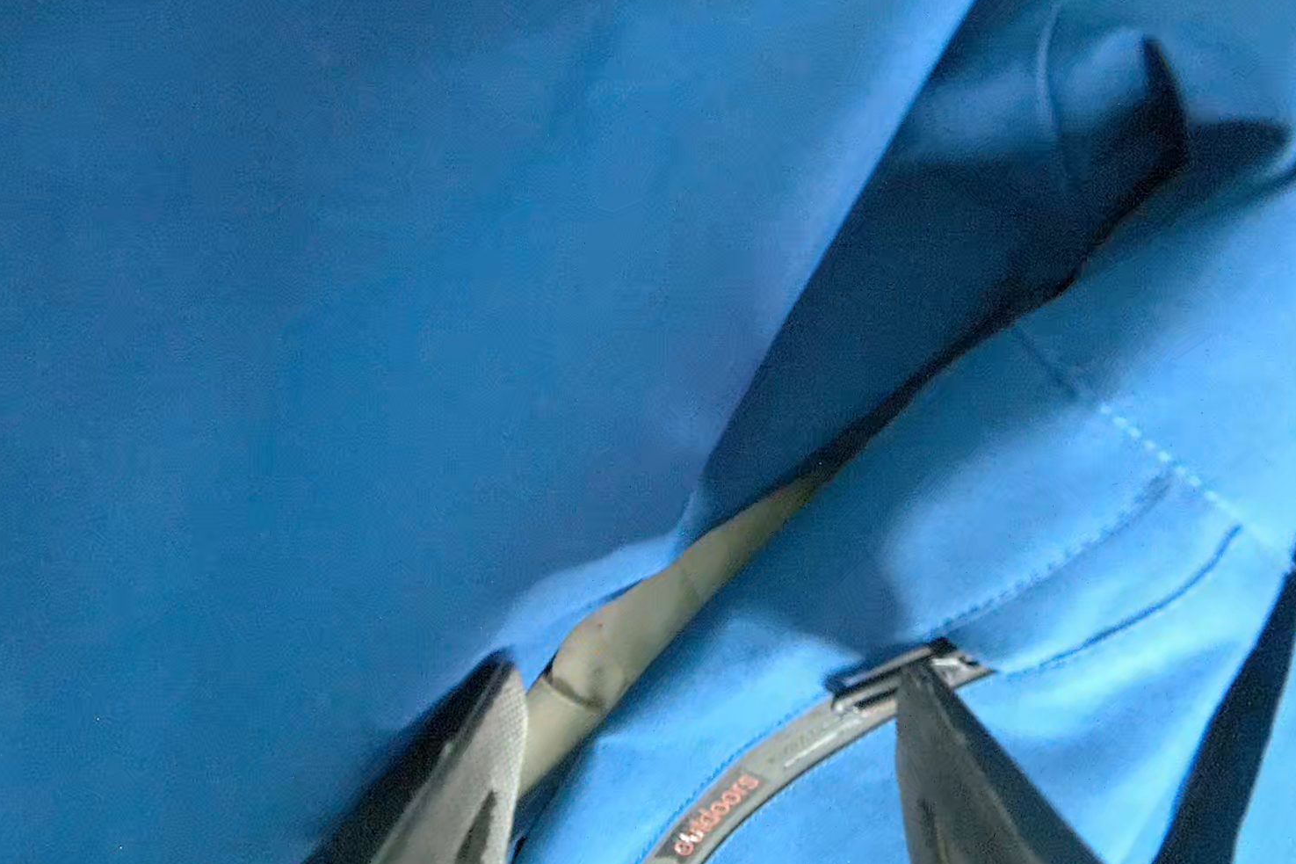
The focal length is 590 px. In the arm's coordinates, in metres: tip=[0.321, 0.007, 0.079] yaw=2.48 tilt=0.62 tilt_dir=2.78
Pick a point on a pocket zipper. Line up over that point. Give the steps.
Pocket zipper: pixel (731, 797)
Going straight down, the gripper lands at: (687, 678)
Error right in the image ≈ 0.008 m
Error up in the image ≈ -0.028 m
Image right, in the arm's axes = (cos(yaw), sin(yaw)) = (cos(2.48), sin(2.48)) = (-0.789, 0.614)
Image up, in the arm's axes = (-sin(yaw), cos(yaw)) = (-0.614, -0.789)
Move = error right × image right + error up × image up = 0.008 × (-0.789, 0.614) + (-0.028) × (-0.614, -0.789) = (0.011, 0.027) m
Goal = tip + move = (0.321, 0.007) + (0.011, 0.027) = (0.332, 0.034) m
Length of the move = √(0.011² + 0.027²) = 0.029 m
Lined up before the move (within 0.02 m)? 0.029 ≥ 0.02, so no
